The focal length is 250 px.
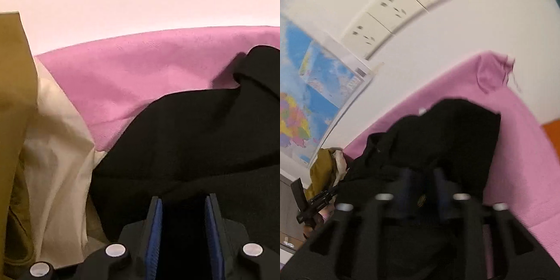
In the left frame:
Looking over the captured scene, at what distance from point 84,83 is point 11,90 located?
129 mm

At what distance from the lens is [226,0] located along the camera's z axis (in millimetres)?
246

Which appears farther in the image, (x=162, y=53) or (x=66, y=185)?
(x=162, y=53)

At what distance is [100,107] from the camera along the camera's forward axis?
28.6cm

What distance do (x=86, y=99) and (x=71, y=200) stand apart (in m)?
0.156

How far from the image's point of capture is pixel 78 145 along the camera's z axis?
169mm

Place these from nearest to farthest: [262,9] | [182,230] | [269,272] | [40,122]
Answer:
[269,272] < [182,230] < [40,122] < [262,9]

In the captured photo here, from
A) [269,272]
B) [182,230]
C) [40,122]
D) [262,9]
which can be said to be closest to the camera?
[269,272]

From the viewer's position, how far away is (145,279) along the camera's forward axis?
0.070 metres

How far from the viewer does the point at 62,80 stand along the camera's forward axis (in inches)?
10.30

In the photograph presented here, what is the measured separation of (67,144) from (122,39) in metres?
0.144

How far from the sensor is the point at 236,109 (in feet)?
0.669

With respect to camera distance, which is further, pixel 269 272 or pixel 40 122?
pixel 40 122

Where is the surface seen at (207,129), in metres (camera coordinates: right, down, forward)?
(0.054, -0.008, 0.198)

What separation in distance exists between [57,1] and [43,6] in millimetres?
16

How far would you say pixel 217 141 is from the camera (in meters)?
0.186

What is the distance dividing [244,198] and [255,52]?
18.3 cm

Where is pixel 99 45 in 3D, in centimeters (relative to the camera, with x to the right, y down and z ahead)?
(-4.6, -10.0, 25.2)

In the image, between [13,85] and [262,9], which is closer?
[13,85]

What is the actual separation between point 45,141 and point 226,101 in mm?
161

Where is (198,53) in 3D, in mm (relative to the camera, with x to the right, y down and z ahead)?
(65, -100, 272)

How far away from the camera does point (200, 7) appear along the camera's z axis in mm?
252

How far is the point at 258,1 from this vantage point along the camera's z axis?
0.243 meters
